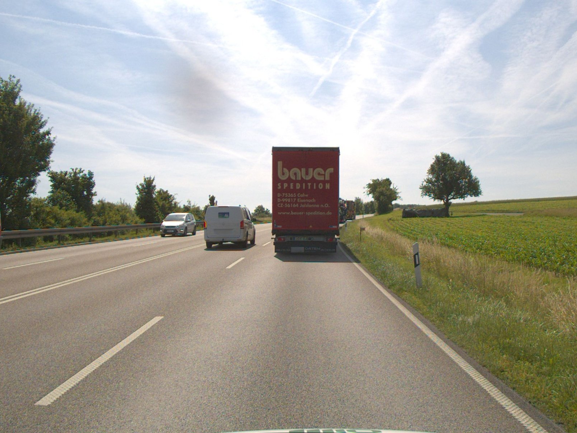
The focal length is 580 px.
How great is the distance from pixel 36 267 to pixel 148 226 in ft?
87.3

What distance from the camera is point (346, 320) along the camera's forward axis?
8584 mm

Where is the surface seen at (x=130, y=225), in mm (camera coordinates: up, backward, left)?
(-672, -46031, 12428)

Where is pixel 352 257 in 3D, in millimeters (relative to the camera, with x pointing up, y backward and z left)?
(-1414, -21300, -2333)

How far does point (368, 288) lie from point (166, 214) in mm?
49035

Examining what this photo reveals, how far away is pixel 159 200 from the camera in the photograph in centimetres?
5637

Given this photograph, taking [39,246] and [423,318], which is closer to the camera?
[423,318]

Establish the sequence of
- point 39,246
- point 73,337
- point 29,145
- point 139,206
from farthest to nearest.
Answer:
point 139,206
point 29,145
point 39,246
point 73,337

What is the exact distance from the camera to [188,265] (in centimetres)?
1770

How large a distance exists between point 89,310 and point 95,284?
3656 mm

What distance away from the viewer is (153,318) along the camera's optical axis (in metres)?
8.80

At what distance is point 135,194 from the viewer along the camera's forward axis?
53138mm

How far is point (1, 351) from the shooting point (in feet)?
21.7

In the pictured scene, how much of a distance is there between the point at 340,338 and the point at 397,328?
1.05 meters

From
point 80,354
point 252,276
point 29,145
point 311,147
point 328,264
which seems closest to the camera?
point 80,354

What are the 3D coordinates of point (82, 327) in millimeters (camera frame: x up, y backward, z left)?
(-1444, -8055, 2814)

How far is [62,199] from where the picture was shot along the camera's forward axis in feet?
126

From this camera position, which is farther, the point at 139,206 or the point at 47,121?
the point at 139,206

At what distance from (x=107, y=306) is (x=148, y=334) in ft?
8.87

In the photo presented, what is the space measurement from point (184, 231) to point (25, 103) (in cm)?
1505

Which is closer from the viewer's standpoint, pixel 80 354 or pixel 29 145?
pixel 80 354

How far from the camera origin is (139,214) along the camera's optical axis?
54043mm

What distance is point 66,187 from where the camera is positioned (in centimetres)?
3989
